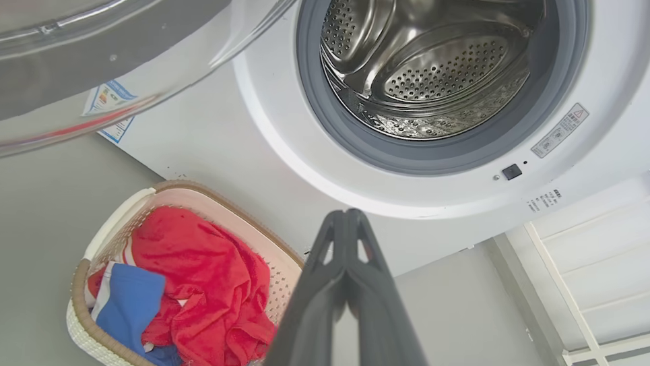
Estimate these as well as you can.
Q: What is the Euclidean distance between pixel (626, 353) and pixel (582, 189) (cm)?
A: 167.9 centimeters
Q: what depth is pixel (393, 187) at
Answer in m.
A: 0.525 meters
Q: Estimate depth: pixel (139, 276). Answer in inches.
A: 15.7 inches
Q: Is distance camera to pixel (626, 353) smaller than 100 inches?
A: Yes
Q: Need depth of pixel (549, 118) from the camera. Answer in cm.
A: 40.3 centimeters
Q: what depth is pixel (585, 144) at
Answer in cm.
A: 40.4 centimeters
